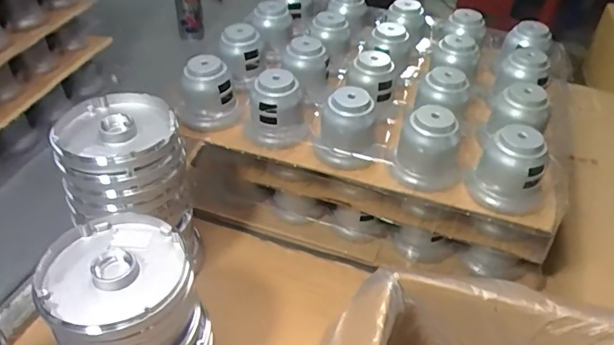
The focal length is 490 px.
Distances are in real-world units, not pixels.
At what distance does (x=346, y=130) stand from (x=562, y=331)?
325mm

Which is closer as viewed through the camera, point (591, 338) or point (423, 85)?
point (591, 338)

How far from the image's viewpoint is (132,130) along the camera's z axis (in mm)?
572

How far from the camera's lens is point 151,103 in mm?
620

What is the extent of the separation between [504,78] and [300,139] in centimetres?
33.6

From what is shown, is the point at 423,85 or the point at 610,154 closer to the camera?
the point at 423,85

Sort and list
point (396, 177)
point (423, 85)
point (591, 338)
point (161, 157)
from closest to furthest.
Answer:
point (591, 338), point (161, 157), point (396, 177), point (423, 85)

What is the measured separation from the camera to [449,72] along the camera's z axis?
2.186 ft

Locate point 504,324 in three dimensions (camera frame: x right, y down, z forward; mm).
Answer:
(187, 143, 459)

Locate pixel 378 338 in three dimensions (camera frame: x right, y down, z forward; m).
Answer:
(0.060, 0.139, 0.407)

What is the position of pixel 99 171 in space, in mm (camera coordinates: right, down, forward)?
(-222, -1, 518)

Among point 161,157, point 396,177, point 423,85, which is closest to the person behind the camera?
point 161,157

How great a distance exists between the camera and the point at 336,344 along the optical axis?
18.25 inches

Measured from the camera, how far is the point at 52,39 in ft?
2.962

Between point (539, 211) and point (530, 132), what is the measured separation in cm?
9.7

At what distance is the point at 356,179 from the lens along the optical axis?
0.628 metres

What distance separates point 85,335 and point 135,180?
181 mm

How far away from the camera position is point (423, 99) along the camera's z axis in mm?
677

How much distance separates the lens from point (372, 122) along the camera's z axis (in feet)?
2.068

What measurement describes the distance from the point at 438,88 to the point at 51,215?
61.4 cm

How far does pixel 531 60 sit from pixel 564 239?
291mm

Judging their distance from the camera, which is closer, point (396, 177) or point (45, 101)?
point (396, 177)

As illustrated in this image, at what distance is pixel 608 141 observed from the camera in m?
0.988
